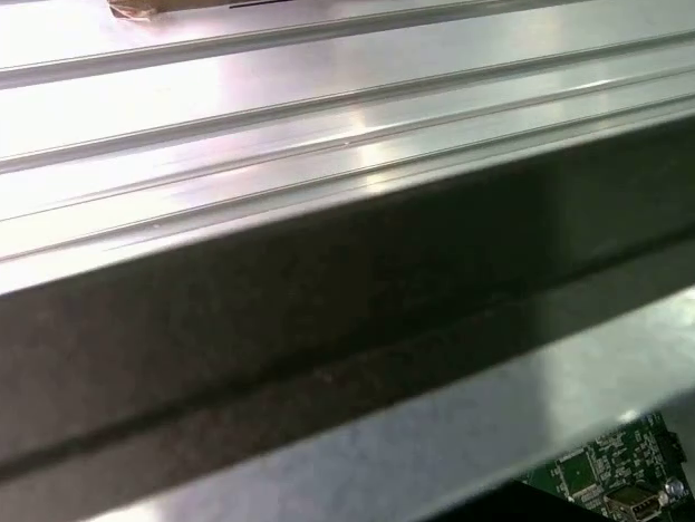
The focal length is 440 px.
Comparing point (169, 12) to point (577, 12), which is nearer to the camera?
point (169, 12)

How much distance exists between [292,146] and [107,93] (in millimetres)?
83

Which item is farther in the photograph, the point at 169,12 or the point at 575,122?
the point at 575,122

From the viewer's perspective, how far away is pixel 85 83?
19.2 cm

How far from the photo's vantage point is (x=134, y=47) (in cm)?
20.1

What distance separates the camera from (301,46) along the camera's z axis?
0.219m

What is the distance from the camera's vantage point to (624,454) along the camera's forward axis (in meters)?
0.191

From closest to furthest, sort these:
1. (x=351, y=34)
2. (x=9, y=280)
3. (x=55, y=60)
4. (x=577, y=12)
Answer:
(x=9, y=280), (x=55, y=60), (x=351, y=34), (x=577, y=12)

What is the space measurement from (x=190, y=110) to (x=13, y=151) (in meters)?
0.072

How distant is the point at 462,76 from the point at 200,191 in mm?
146

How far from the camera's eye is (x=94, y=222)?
0.181 m

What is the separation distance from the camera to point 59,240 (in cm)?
17.7

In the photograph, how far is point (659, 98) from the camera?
24.3 centimetres

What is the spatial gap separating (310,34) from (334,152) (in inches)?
2.61

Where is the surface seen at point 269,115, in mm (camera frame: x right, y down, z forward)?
(-37, -69, 210)

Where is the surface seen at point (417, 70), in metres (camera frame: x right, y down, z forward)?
(0.036, -0.098, 0.229)

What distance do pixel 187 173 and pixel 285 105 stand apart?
5.6cm

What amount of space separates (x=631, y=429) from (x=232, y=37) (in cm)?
25.9

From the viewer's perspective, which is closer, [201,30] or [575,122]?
[201,30]

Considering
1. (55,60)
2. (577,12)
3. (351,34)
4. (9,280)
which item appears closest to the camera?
(9,280)

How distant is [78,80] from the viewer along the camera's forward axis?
19.1 centimetres

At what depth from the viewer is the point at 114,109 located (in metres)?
0.192

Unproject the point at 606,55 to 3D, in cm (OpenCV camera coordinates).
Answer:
(14.5, -11.5, 24.6)
